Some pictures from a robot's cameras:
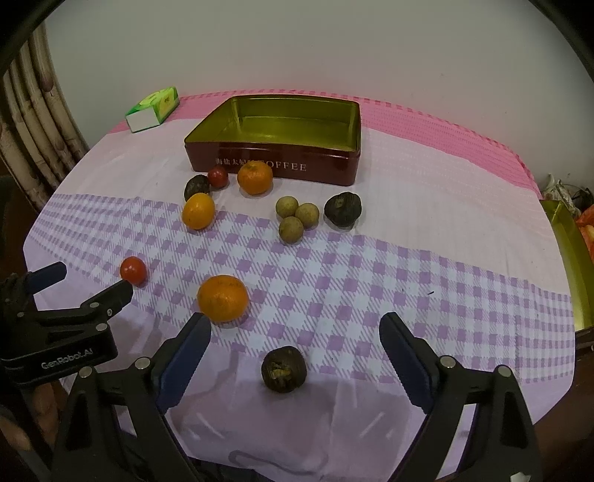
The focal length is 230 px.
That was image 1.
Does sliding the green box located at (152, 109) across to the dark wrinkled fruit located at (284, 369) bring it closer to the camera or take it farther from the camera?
Closer
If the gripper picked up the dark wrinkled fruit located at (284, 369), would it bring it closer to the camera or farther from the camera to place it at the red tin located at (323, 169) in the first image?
Farther
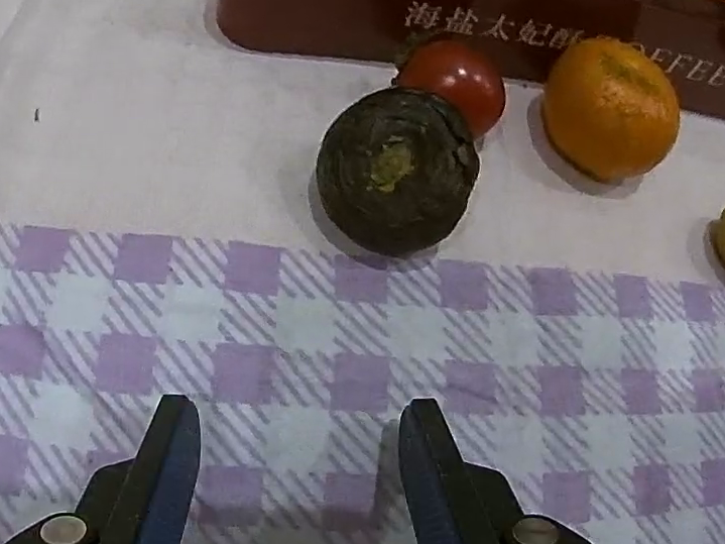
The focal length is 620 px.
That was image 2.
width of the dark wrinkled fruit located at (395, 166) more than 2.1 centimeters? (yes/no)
Yes
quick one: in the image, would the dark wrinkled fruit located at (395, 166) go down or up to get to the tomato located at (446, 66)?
Up
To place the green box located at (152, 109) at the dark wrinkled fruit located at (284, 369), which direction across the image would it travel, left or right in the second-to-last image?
Right
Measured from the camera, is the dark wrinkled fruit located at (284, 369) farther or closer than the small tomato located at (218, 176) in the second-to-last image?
Closer
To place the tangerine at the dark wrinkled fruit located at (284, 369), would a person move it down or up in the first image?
Down
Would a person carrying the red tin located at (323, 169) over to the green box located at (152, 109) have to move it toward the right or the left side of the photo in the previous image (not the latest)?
Left
